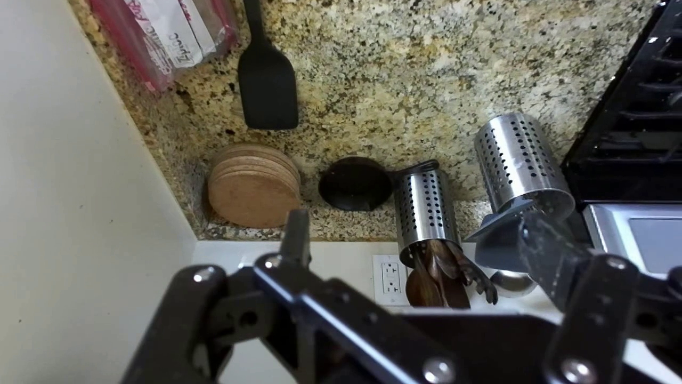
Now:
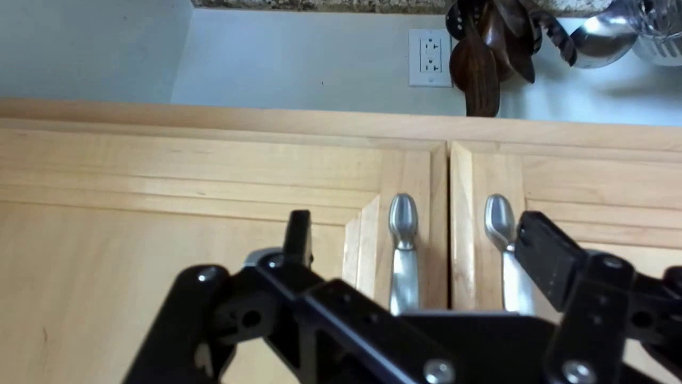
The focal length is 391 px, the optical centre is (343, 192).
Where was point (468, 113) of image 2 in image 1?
hidden
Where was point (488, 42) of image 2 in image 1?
[433, 276]
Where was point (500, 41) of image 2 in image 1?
[441, 280]
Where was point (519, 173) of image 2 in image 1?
out of view
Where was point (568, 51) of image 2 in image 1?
[490, 296]
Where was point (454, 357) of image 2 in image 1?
on the gripper
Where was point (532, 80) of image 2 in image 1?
hidden
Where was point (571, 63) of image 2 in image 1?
[494, 303]
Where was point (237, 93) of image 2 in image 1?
hidden
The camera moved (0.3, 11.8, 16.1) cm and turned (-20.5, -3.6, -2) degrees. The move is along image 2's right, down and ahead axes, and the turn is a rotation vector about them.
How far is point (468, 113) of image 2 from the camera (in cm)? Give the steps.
In image 1: hidden, so can't triangulate
Estimated depth ≈ 60.2 cm
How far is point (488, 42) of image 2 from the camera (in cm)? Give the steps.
In image 1: (433, 276)
Lens distortion: small
Without the rotation = (433, 276) rotated by (20.5, 3.6, 2) degrees = (458, 138)
Disparity in y = 138 − 42 = 96 px
Pixels from centre = 138 − 192 = -54 px
Depth = (focal length × move down − pixels from centre × move ahead) / disparity = (391 × 11.8 − (-54) × 16.1) / 96 = (4613.8 − (-869.4)) / 96 = 5483.2 / 96 = 57.1 cm
